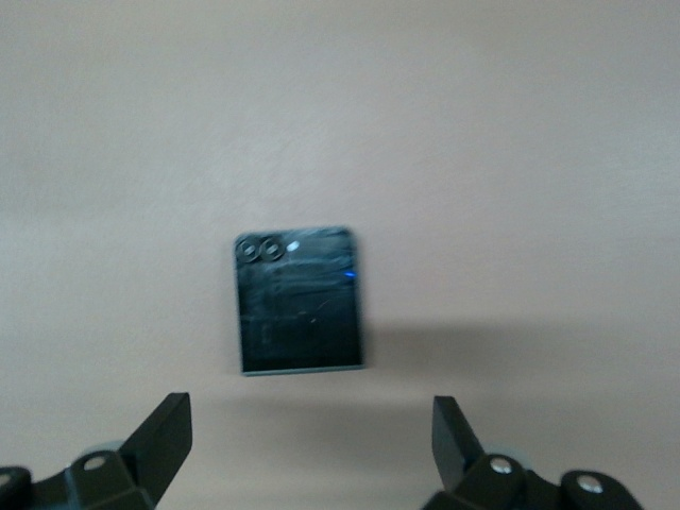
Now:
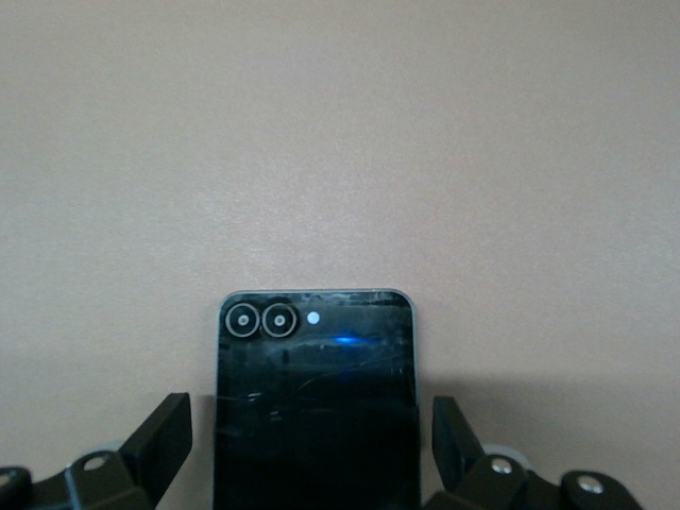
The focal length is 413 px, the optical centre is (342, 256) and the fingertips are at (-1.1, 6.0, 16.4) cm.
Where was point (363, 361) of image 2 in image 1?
[327, 272]
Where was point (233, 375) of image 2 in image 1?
[245, 286]
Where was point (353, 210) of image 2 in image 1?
[317, 173]
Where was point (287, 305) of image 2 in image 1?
[276, 239]
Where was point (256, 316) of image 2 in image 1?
[257, 247]
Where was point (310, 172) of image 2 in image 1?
[287, 143]
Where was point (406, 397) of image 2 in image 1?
[352, 307]
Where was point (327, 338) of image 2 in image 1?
[303, 257]
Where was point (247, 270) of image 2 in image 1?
[248, 218]
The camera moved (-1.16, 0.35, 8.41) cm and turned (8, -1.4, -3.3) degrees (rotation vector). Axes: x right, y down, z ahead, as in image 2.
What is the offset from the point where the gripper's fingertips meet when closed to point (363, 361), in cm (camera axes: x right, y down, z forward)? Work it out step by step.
Same point in image 1: (327, 272)
Lens distortion: small
With the camera's turn undone = (327, 272) rotated by (-8, 1.4, 3.3) degrees = (334, 330)
Parallax in y = 330 - 361 = -31 px
Pixels from centre = 330 - 256 = 74 px
Depth = (focal length × move down - pixels from centre × move ahead) / parallax = (413 × 0.35 - 74 × 8.41) / (-31) = (144.55 - 622.34) / (-31) = -477.79 / (-31) = 15.4 cm
Right of the camera = (x - centre x) × depth / focal length = (363 - 342) × 15.4 / 413 = 0.8 cm
Down from the camera = (y - centre y) × depth / focal length = (361 - 256) × 15.4 / 413 = 3.9 cm
From the fingertips = (right, down, depth) - fingertips = (0.8, 3.9, 15.4) - (-1.1, 6.0, 16.4) = (1.9, -2.1, -1.0) cm
If I closed now, would that point be between the fingertips? no
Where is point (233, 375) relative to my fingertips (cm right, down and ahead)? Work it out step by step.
Same point in image 1: (245, 286)
Lens distortion: small
With the camera's turn undone = (245, 286) rotated by (-8, 1.4, 3.3) degrees = (251, 339)
Parallax in y = 339 - 375 = -36 px
Pixels from centre = 339 - 256 = 83 px
Depth = (focal length × move down - pixels from centre × move ahead) / parallax = (413 × 0.35 - 83 × 8.41) / (-36) = (144.55 - 698.03) / (-36) = -553.48 / (-36) = 15.4 cm
Right of the camera = (x - centre x) × depth / focal length = (233 - 342) × 15.4 / 413 = -4.1 cm
Down from the camera = (y - centre y) × depth / focal length = (375 - 256) × 15.4 / 413 = 4.4 cm
From the fingertips = (right, down, depth) - fingertips = (-4.1, 4.4, 15.4) - (-1.1, 6.0, 16.4) = (-3.0, -1.6, -1.0) cm
If I closed now, would that point be between the fingertips? maybe
